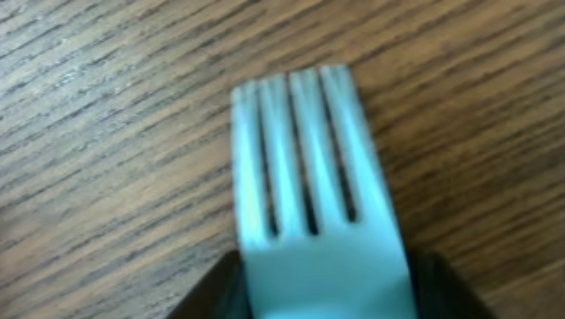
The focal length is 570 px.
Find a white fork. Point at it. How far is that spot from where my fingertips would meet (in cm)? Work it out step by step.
Where the fingertips would meet: at (333, 277), depth ≈ 9.5 cm
White fork: at (328, 275), depth ≈ 8.5 cm
Forward = object depth − fingertip depth = 8.5 − 9.5 = -1.0 cm
Right of the fingertips ≈ -0.1 cm
Down from the fingertips ≈ -0.4 cm
Distance = √(forward² + right² + down²) = √((-1.0)² + (-0.1)² + (-0.4)²) = 1.1 cm
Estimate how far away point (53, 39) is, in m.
0.090
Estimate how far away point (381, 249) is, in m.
0.085
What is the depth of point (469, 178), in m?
0.094
